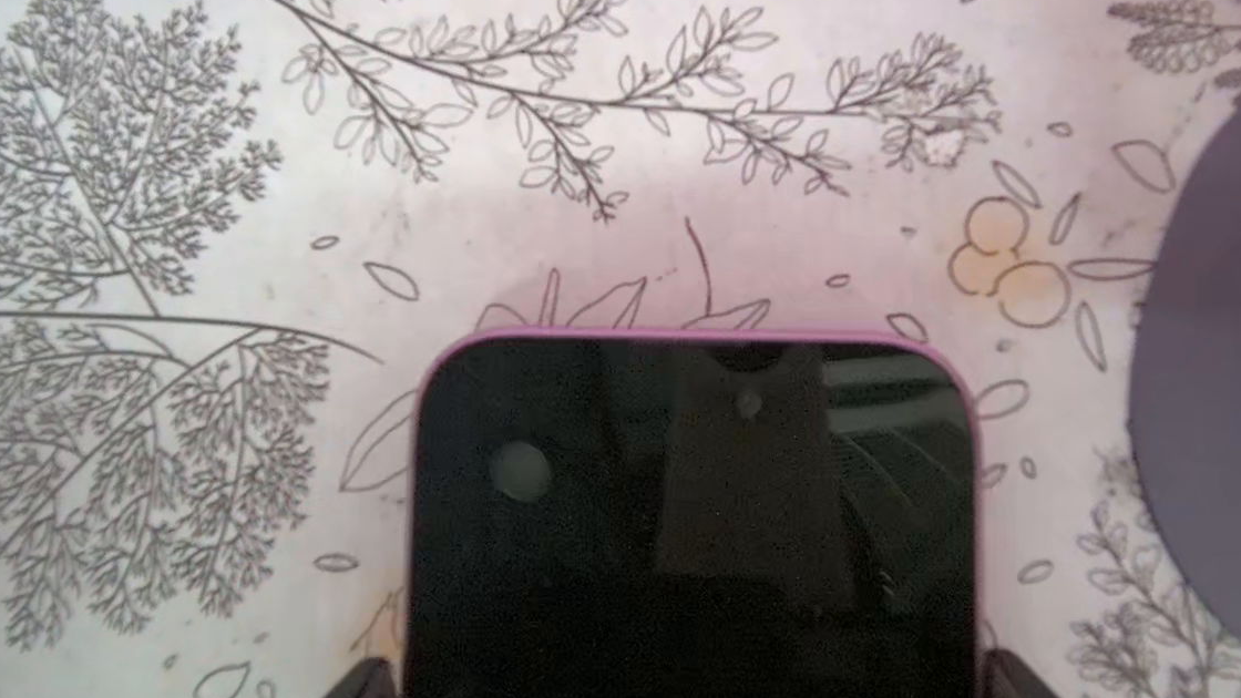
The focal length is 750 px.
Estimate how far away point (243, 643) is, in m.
0.104
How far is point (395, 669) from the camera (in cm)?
10.2
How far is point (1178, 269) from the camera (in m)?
0.101
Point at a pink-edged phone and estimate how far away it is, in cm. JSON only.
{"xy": [688, 550], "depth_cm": 9.4}
